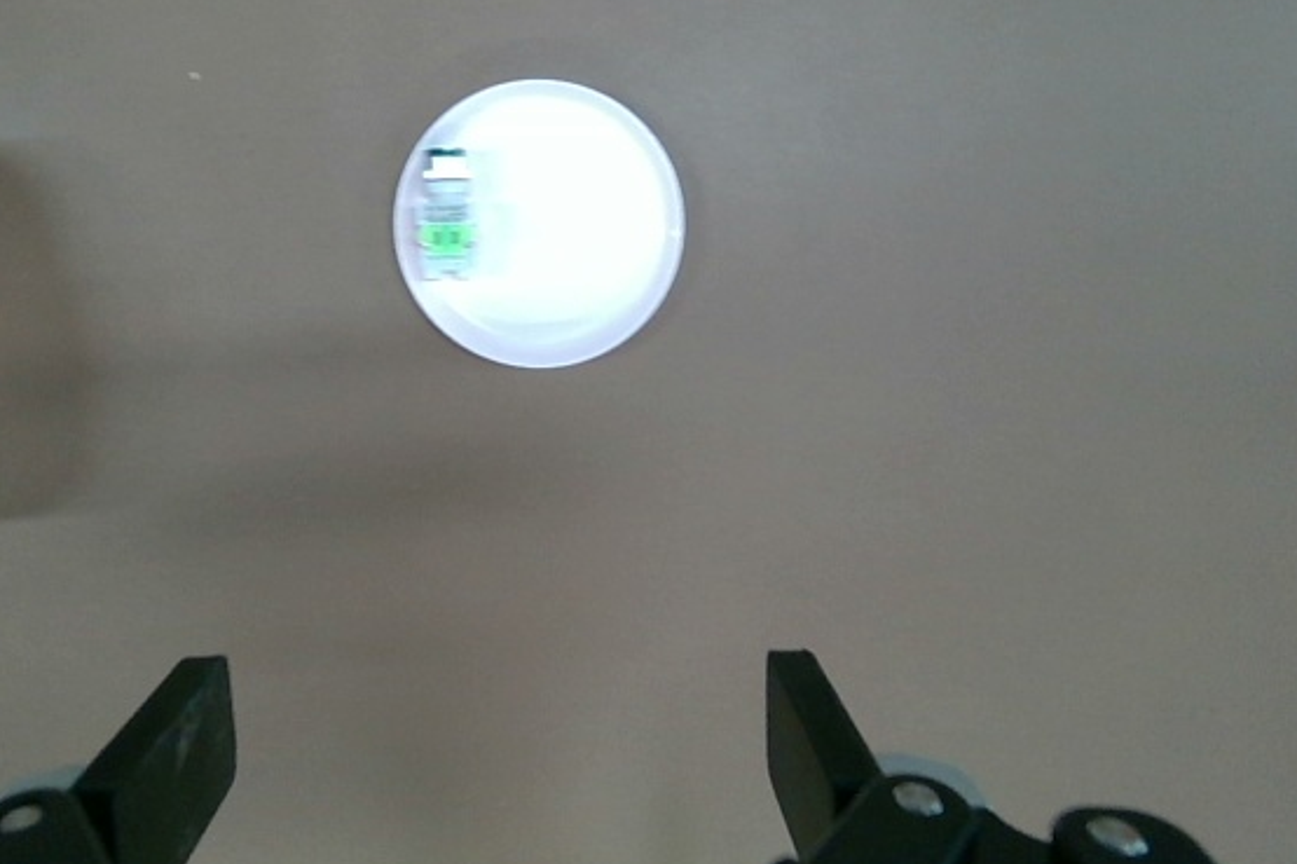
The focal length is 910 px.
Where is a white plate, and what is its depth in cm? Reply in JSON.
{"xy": [579, 207], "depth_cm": 59.5}
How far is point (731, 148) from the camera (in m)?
0.59
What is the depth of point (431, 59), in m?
0.58
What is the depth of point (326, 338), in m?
0.61
